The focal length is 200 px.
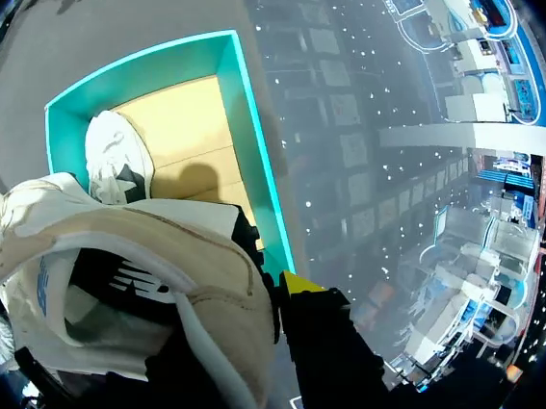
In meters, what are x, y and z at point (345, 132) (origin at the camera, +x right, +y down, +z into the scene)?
(0.168, -0.165, 0.431)

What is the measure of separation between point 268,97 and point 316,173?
187 mm

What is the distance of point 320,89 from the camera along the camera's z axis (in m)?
0.392

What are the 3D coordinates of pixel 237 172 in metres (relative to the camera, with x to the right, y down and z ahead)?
(-0.064, -0.058, 0.364)

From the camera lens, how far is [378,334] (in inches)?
27.42

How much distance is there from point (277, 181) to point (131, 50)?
0.424 m

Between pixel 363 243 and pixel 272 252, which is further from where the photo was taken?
pixel 363 243

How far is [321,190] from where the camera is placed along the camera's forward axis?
0.437 meters

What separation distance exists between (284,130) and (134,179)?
11.34 inches

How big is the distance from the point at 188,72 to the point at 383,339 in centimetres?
122.0

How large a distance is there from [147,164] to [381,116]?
55.9cm

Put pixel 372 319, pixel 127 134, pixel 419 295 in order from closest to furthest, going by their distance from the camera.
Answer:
pixel 127 134
pixel 372 319
pixel 419 295

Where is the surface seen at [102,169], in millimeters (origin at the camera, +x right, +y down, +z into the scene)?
(-240, -48, 211)

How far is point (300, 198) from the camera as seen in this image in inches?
16.78

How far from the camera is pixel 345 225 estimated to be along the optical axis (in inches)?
18.86

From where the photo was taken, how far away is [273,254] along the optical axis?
35.2 cm

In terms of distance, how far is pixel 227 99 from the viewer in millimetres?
294

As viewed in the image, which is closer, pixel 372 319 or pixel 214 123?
pixel 214 123

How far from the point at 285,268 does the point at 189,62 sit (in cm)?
35.0

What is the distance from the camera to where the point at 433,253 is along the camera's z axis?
0.707 metres

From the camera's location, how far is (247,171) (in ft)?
1.055

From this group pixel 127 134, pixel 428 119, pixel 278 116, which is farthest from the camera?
pixel 428 119

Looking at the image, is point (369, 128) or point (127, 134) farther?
point (369, 128)
